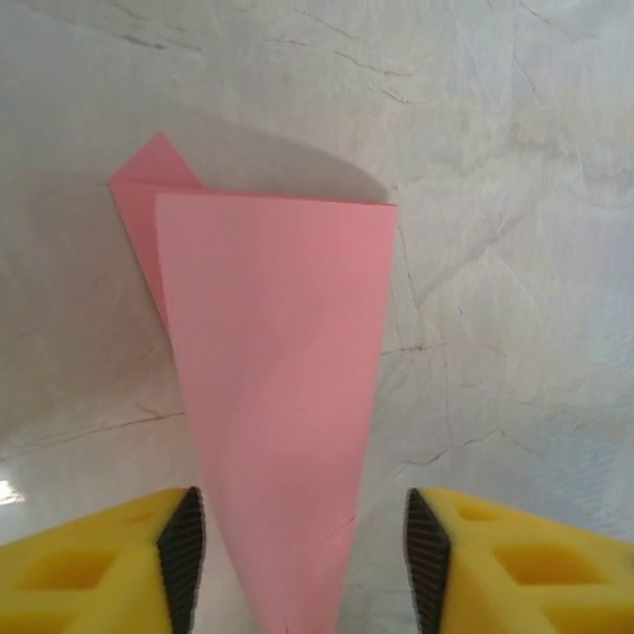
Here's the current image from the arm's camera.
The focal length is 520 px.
Operator: Is the separation between the paper near column 275, row 283 and the tool tip below 3.1 cm?
(1) Yes (2) No
Robot: 2
